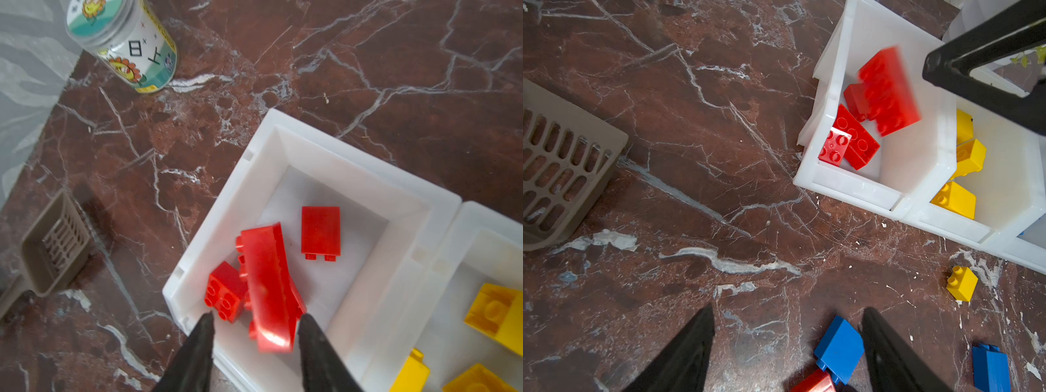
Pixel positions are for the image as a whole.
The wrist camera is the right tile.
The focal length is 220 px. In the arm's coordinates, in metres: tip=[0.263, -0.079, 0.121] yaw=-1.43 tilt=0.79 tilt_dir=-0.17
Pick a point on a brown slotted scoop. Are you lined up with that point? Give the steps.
Brown slotted scoop: at (535, 169)
Where the gripper would land, going straight down: (746, 291)
Gap right in the image ≈ -0.169 m
Gap up in the image ≈ 0.090 m
Image right, in the arm's axes = (cos(yaw), sin(yaw)) = (cos(-1.43), sin(-1.43)) = (0.140, -0.990)
Image up, in the arm's axes = (-sin(yaw), cos(yaw)) = (0.990, 0.140)
Move = gap right * image right + gap up * image up = -0.169 * (0.140, -0.990) + 0.090 * (0.990, 0.140) = (0.065, 0.180) m
Target = tip + move = (0.263, -0.079) + (0.065, 0.180) = (0.328, 0.101) m
Distance to move = sqrt(0.065^2 + 0.180^2) = 0.191 m
Lined up (within 0.02 m)? 0.191 >= 0.02, so no
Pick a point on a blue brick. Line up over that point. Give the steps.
Blue brick: at (840, 348)
Where the gripper would land, going straight down: (746, 291)
Gap right in the image ≈ 0.082 m
Gap up in the image ≈ -0.046 m
Image right, in the arm's axes = (cos(yaw), sin(yaw)) = (cos(-1.43), sin(-1.43)) = (0.140, -0.990)
Image up, in the arm's axes = (-sin(yaw), cos(yaw)) = (0.990, 0.140)
Move = gap right * image right + gap up * image up = 0.082 * (0.140, -0.990) + (-0.046) * (0.990, 0.140) = (-0.034, -0.088) m
Target = tip + move = (0.263, -0.079) + (-0.034, -0.088) = (0.229, -0.167) m
Distance to move = sqrt((-0.034)^2 + (-0.088)^2) = 0.094 m
Lined up before moving (within 0.02 m)? 0.094 >= 0.02, so no
